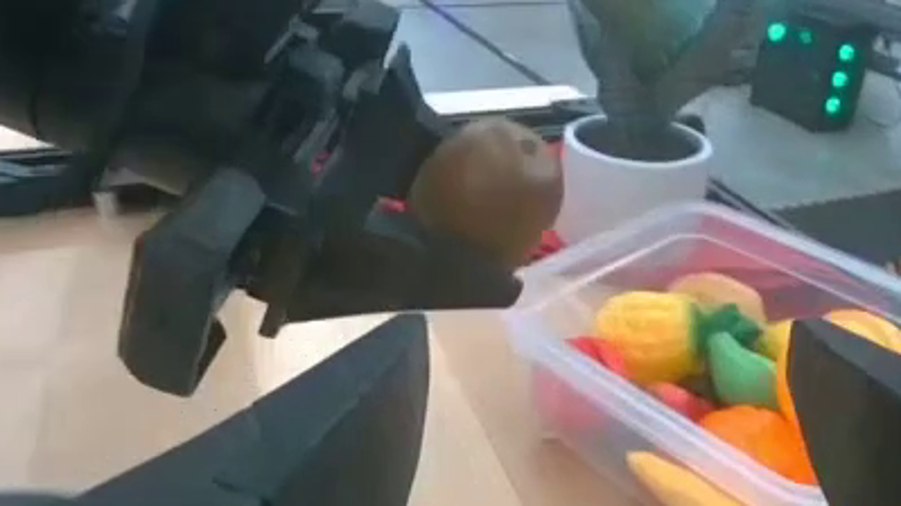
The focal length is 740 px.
Query: With the toy orange at 755,430 as reference, answer right or left: where is the container at 599,412 in the image?
Result: Left
Query: Which side should the gripper move toward to decrease its distance from the fruit at 685,491?
Result: Right
Query: In the direction the gripper is pointing, would moving 9 centimetres take the fingertips beyond the container at 599,412? True or false?
Result: False
